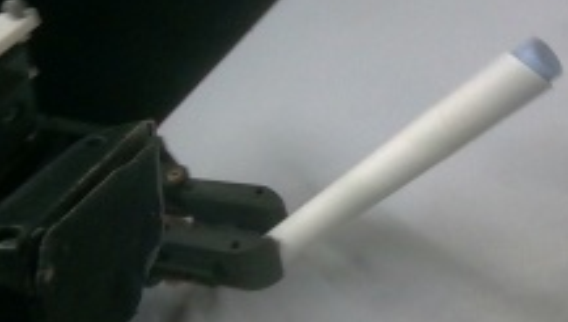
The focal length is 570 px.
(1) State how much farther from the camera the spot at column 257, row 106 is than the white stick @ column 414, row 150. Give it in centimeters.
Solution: About 29.4 centimeters
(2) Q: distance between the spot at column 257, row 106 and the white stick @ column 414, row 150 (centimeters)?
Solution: About 30.1 centimeters
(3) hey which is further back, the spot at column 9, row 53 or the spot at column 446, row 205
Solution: The spot at column 446, row 205
